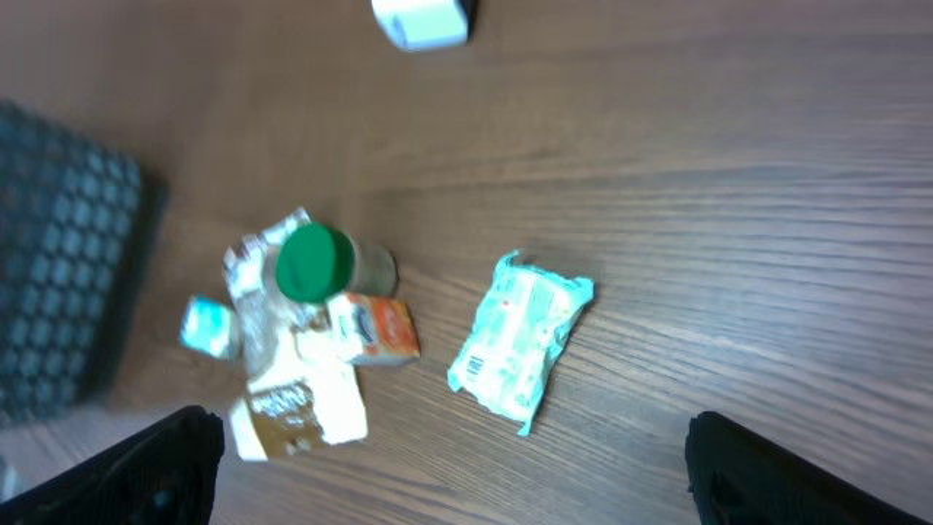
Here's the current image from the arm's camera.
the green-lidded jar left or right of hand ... left
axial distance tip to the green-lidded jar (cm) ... 26
